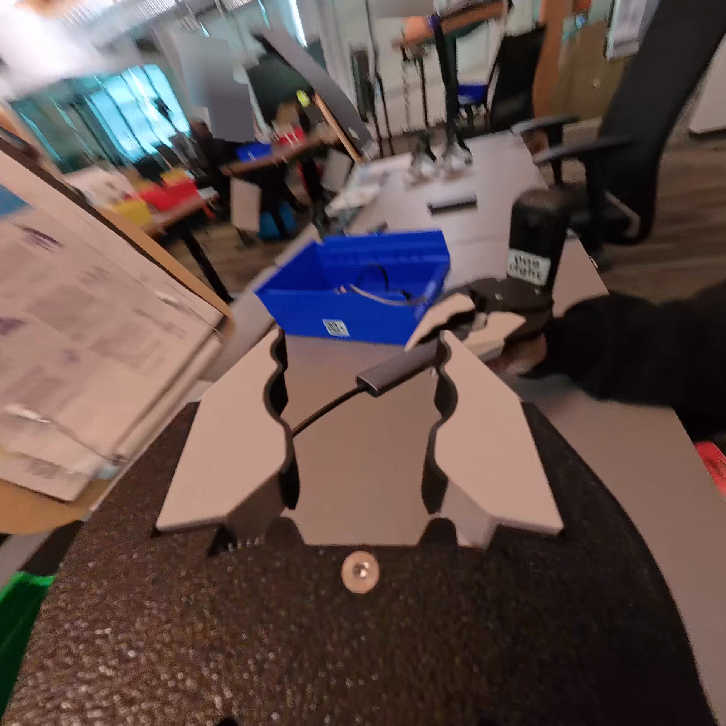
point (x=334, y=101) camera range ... 103.7 centimeters.
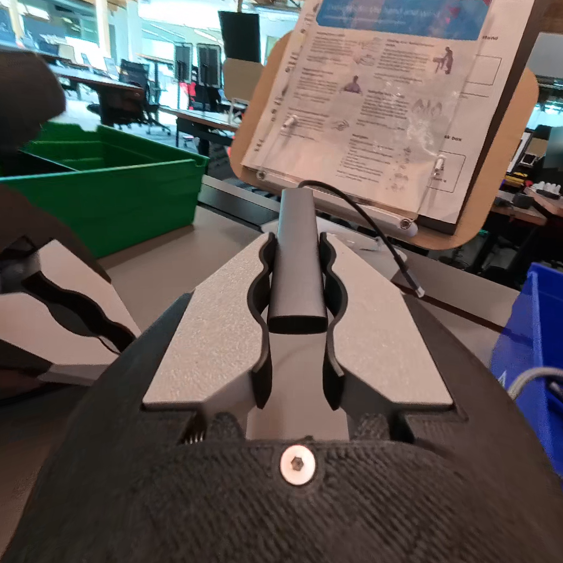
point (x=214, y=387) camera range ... 6.9 centimeters.
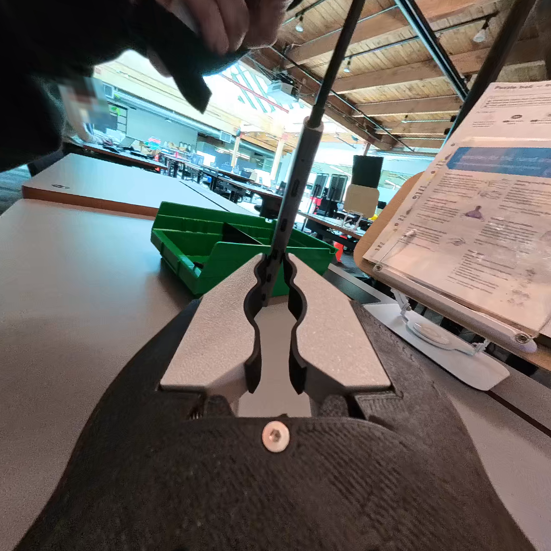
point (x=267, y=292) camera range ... 14.4 centimeters.
